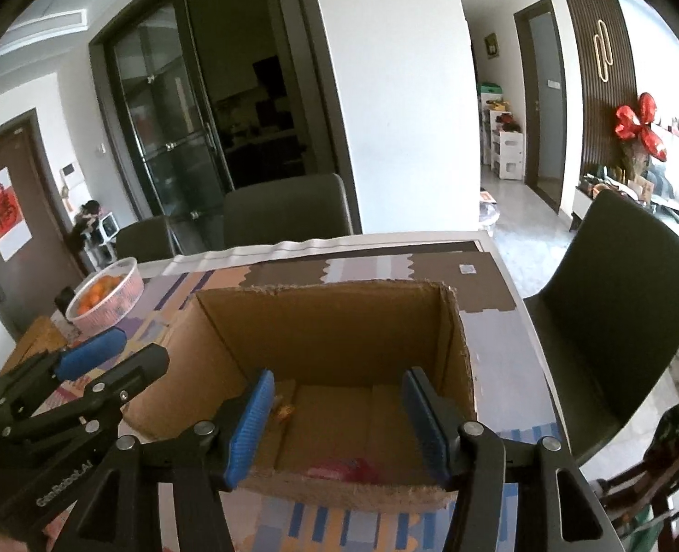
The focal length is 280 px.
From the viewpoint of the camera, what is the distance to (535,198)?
238.9 centimetres

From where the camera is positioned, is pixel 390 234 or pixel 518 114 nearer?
pixel 390 234

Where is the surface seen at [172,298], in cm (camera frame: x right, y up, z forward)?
(-37.0, -4.4, 55.4)

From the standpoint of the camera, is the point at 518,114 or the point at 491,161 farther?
the point at 491,161

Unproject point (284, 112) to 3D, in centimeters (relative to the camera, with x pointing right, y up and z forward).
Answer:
(-61.1, 186.6, 281.1)

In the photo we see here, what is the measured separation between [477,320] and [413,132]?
1031mm

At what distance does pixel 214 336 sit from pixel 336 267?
296 millimetres

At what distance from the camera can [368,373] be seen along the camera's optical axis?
0.927 ft

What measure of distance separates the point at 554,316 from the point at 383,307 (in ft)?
2.048

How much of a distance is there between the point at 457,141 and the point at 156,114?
1.728 m

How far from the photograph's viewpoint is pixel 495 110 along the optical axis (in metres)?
2.691

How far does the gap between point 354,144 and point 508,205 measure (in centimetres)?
189.5

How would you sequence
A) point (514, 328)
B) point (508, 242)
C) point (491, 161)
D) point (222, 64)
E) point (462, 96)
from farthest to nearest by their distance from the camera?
1. point (491, 161)
2. point (222, 64)
3. point (508, 242)
4. point (462, 96)
5. point (514, 328)

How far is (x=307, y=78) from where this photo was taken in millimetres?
1164

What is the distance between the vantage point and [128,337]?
0.466 m

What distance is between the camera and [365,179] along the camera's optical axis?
4.183 ft

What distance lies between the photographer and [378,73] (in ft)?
3.190

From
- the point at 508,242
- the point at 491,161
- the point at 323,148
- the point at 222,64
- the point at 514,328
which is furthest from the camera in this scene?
the point at 491,161

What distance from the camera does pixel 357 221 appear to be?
1.391m

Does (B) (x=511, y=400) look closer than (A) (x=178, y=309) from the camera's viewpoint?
Yes

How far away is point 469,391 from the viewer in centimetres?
12.6

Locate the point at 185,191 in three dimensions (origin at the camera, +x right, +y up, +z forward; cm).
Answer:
(-101.7, 57.8, 163.3)

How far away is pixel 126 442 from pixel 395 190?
1347 millimetres
